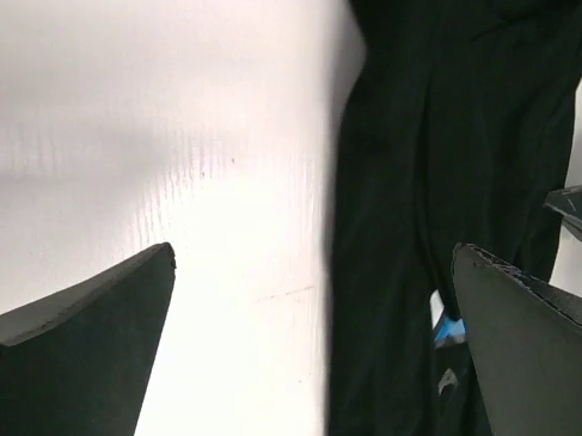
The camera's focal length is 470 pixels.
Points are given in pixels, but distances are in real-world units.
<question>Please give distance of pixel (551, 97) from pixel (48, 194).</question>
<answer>Around 365 mm.</answer>
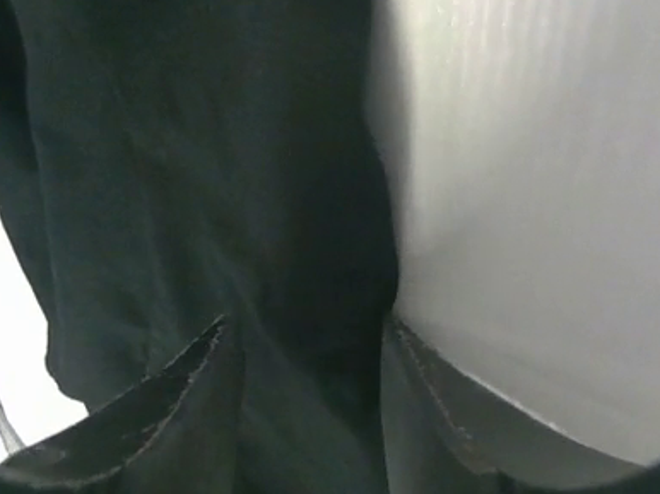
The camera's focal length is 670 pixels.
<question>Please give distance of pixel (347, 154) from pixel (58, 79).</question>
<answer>Around 95 mm.</answer>
